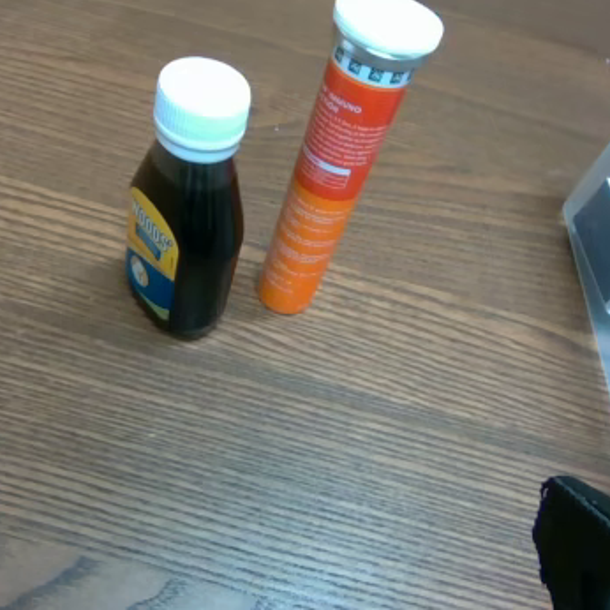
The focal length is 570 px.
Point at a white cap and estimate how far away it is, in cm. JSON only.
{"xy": [201, 104], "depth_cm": 17.2}
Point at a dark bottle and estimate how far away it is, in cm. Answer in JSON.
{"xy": [185, 212], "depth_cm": 19.9}
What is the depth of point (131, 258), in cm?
24.1
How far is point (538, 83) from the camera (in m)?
0.479
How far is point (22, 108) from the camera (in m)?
0.326
